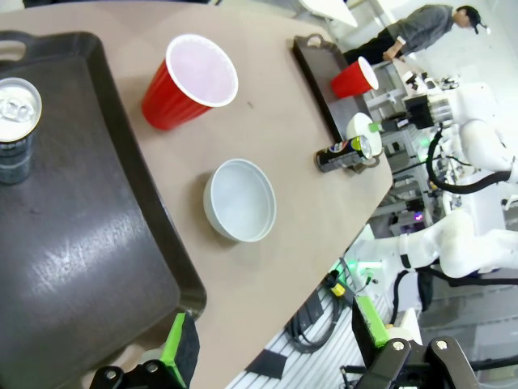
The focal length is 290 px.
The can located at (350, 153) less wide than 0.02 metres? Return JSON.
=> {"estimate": false}
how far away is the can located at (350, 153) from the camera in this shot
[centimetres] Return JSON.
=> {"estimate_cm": 54.9}
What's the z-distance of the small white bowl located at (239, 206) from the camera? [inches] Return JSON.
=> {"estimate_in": 17.1}
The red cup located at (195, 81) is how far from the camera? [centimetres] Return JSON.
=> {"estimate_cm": 34.8}
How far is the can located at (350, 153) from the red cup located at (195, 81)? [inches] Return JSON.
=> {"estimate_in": 13.3}
